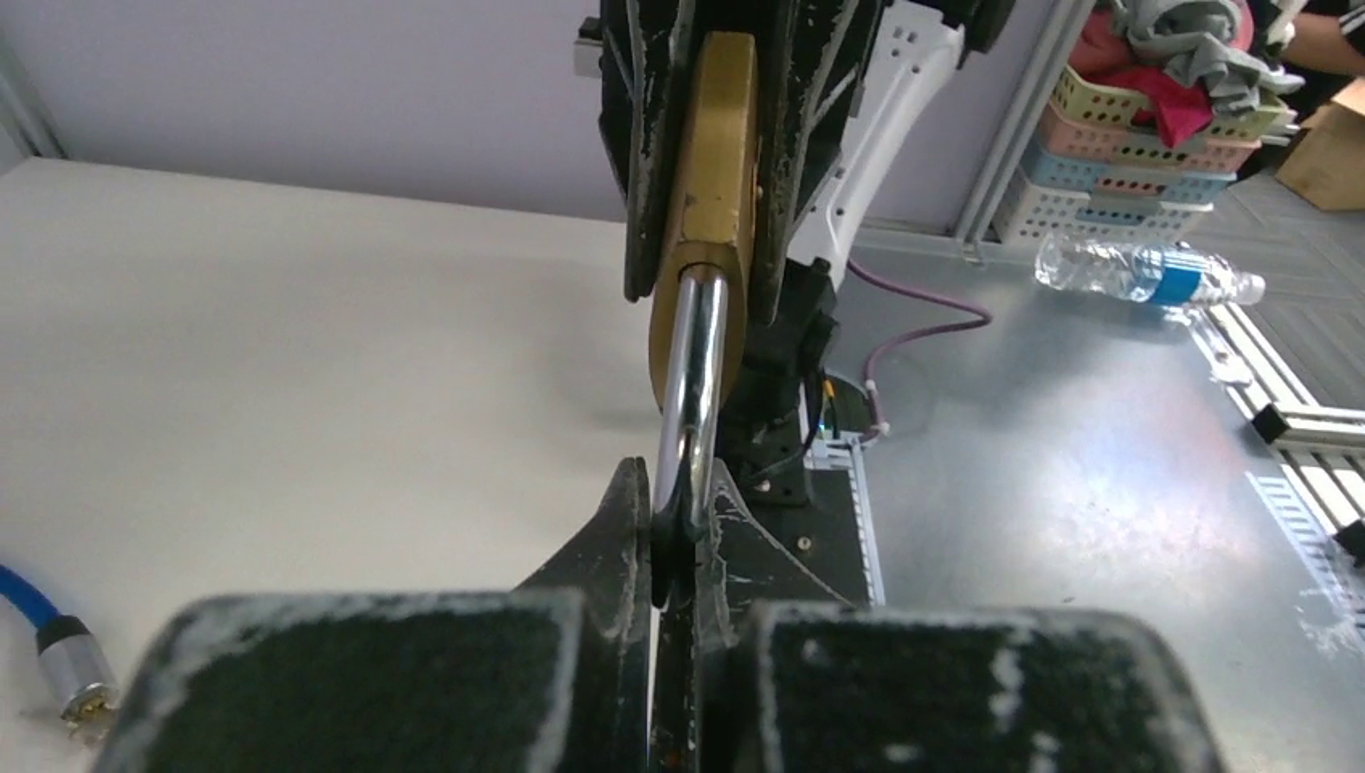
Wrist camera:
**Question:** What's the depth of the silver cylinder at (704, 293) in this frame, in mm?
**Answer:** Depth: 105 millimetres.

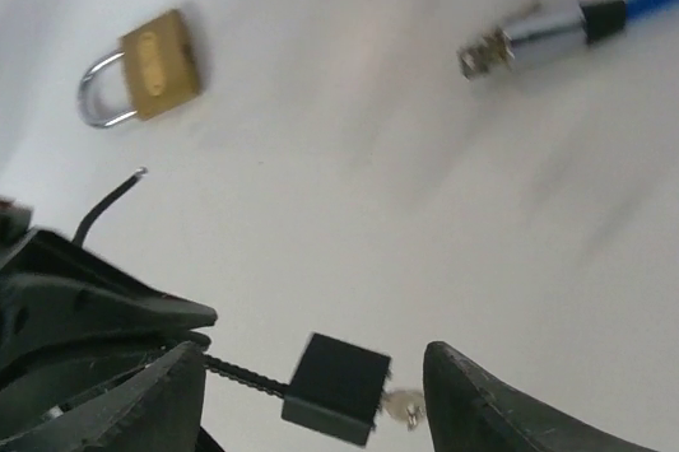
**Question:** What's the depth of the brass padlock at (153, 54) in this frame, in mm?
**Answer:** Depth: 384 millimetres.

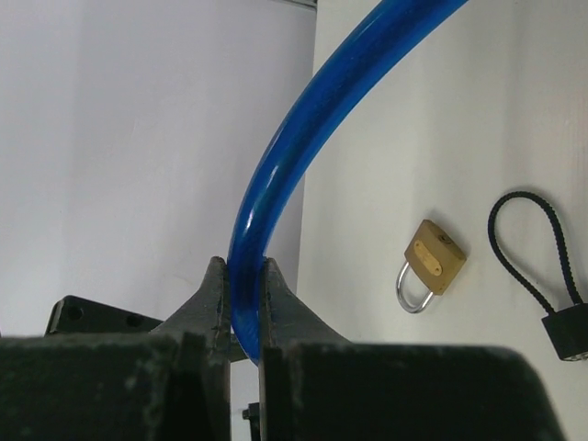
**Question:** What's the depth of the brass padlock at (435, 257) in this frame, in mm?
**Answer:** Depth: 403 millimetres.

